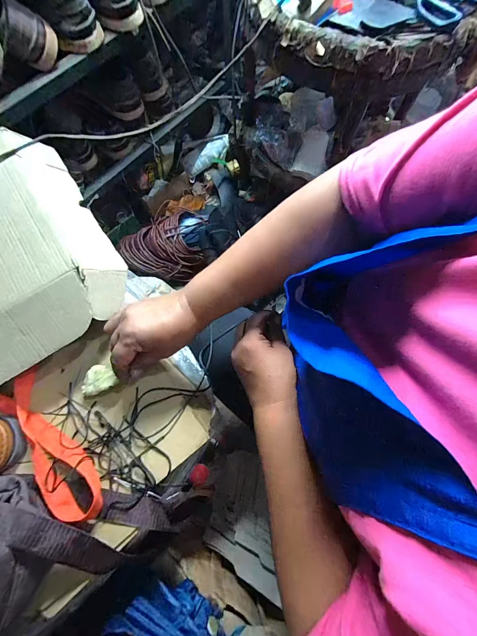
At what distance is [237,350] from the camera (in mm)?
334

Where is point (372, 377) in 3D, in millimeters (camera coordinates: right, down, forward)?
(88, 39, 184)

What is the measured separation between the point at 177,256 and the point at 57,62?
18.11 inches

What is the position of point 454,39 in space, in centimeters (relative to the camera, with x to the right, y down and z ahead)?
(32.7, -42.2, 42.7)

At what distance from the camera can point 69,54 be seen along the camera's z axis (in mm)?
491

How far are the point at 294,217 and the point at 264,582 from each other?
54.6 centimetres

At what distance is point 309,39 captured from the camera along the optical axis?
422mm

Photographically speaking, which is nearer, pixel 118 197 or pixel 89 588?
pixel 89 588

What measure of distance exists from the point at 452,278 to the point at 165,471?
1.121ft

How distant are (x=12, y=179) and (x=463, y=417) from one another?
1.724ft

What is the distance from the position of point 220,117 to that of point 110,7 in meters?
0.462

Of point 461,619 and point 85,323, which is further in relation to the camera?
point 85,323

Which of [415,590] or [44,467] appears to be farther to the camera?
[44,467]

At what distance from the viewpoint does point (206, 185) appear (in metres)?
0.953

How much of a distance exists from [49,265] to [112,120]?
0.525 m

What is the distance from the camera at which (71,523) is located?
0.296 meters

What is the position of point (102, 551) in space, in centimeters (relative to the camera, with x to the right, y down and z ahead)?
(-14.6, 25.0, 30.2)

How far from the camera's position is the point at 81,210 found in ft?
1.342

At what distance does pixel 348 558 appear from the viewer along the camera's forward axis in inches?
8.76

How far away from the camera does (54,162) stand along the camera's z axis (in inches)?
16.56

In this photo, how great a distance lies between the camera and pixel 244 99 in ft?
2.171

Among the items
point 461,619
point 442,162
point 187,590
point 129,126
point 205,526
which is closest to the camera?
point 461,619

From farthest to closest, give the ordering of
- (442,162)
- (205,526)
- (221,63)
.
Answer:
(221,63), (205,526), (442,162)
